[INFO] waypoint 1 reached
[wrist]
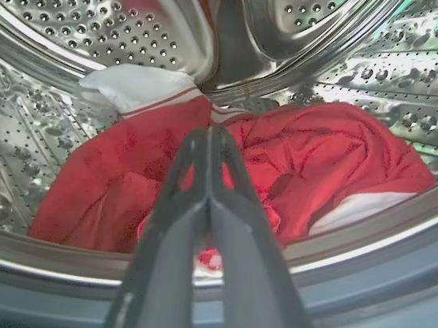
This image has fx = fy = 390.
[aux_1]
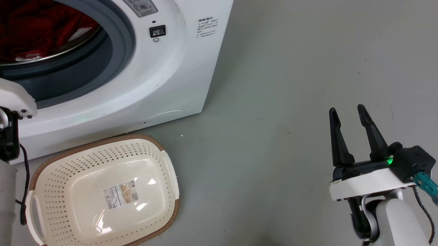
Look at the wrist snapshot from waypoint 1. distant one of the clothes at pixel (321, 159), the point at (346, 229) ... clothes at pixel (321, 159)
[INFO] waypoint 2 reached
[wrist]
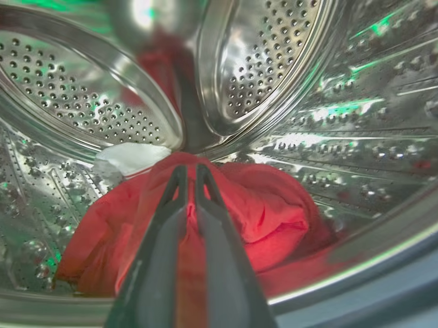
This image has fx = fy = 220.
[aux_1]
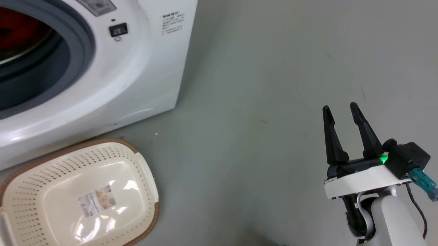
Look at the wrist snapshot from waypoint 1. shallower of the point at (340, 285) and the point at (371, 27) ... point at (340, 285)
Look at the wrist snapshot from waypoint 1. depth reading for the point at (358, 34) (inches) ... 17
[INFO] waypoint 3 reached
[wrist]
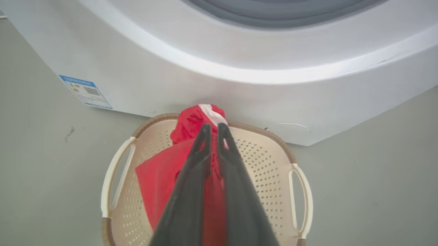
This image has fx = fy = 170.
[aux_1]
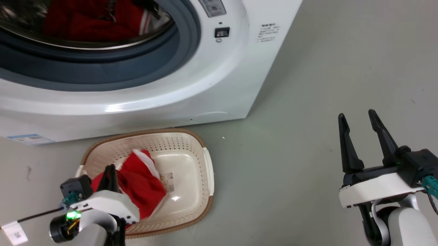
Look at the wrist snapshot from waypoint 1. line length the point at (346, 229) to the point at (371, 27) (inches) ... 11
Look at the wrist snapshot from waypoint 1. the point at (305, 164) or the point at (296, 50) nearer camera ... point at (305, 164)
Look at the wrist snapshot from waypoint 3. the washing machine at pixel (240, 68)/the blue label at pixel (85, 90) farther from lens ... blue label
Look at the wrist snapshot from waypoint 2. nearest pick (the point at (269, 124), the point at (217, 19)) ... point at (217, 19)
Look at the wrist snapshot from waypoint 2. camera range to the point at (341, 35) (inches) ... 14
